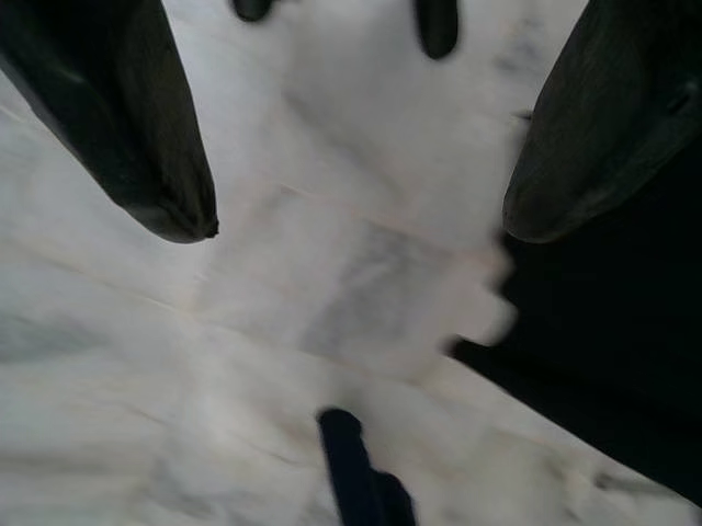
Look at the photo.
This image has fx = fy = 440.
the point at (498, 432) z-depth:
84.0 centimeters
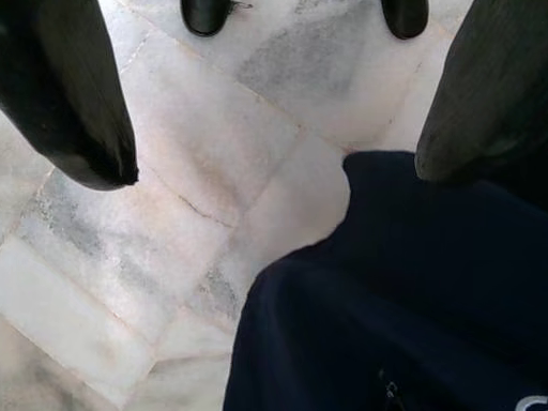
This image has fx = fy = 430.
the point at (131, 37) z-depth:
61.2 centimeters
